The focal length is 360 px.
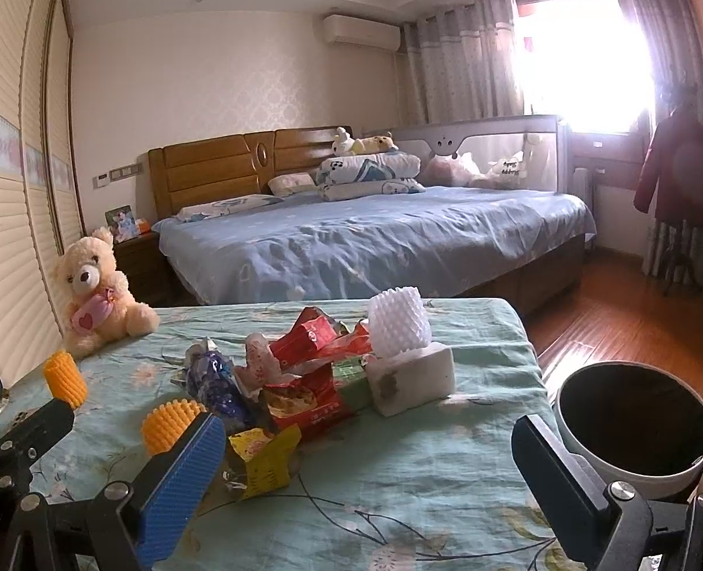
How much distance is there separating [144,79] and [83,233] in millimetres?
1205

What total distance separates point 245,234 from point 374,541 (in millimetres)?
959

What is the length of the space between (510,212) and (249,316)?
101.3 cm

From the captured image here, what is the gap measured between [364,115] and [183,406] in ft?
10.94

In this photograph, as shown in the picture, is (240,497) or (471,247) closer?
(240,497)

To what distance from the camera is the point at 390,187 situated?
197.0 centimetres

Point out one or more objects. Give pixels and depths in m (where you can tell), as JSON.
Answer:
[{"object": "white foam net", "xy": [399, 325]}, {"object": "bed", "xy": [375, 241], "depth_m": 0.845}, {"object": "white bin", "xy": [642, 481], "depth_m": 0.187}, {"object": "white block", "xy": [410, 374], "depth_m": 0.308}]

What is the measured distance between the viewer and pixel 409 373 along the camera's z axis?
308 millimetres

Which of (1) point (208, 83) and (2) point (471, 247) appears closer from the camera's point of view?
(2) point (471, 247)

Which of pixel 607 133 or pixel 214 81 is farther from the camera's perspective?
pixel 214 81

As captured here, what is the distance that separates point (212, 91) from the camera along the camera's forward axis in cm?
233.1

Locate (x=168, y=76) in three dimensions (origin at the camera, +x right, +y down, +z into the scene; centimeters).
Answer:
(-138.3, -160.8, 211.1)

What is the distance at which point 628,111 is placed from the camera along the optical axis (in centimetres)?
172.0

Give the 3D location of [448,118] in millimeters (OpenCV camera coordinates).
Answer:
(859, -1542, 2939)

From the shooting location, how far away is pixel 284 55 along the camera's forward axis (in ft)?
8.44

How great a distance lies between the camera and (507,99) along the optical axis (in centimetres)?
237.9

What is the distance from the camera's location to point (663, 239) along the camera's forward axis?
1.64 metres

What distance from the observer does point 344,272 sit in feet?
2.51
